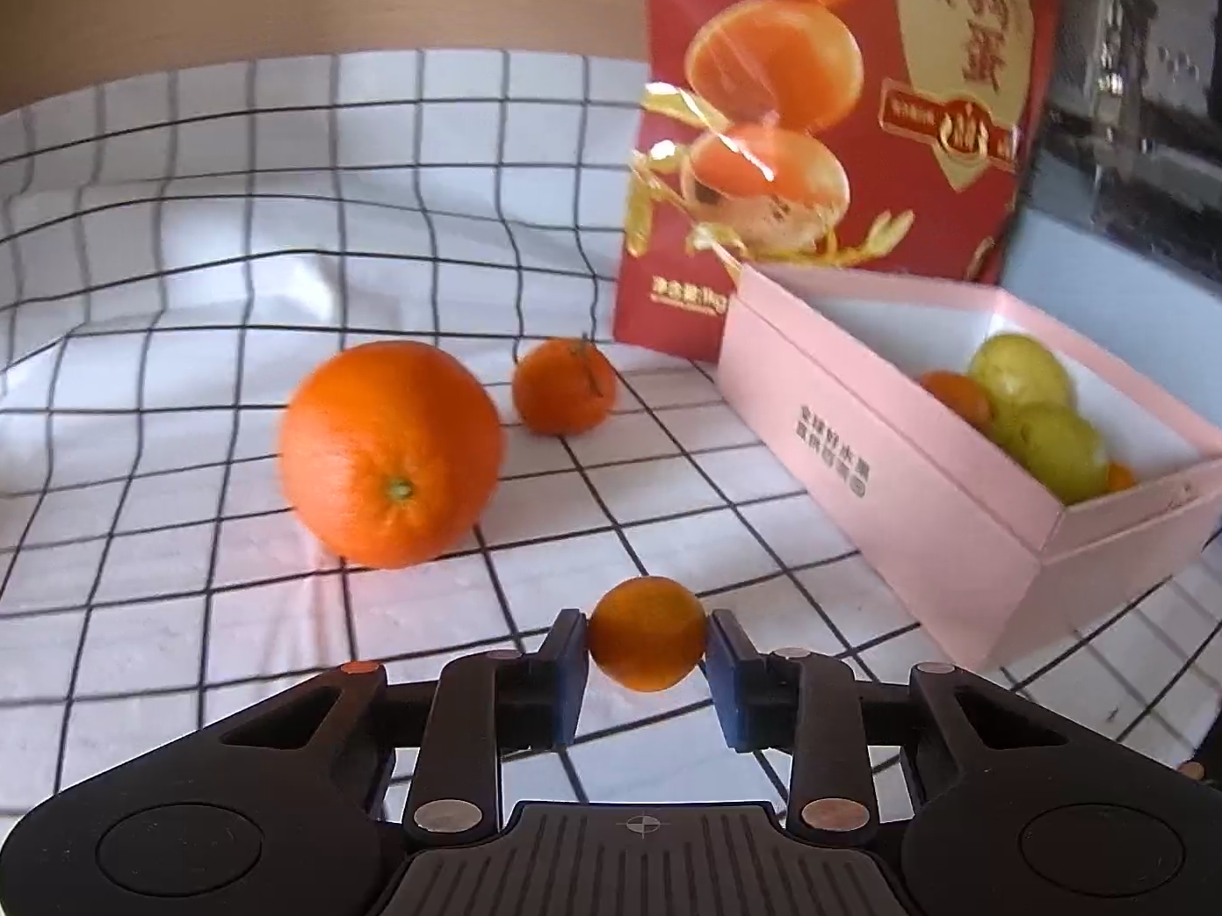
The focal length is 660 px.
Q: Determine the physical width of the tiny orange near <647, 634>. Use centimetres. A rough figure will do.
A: ~3 centimetres
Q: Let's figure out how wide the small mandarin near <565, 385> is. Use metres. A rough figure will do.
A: ~0.04 metres
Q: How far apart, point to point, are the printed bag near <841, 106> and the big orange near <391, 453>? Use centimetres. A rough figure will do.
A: ~28 centimetres
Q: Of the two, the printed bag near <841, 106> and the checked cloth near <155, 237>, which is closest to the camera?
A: the checked cloth
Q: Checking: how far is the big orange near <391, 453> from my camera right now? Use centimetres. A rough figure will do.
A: ~16 centimetres
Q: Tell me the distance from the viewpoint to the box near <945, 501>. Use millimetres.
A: ~194 millimetres
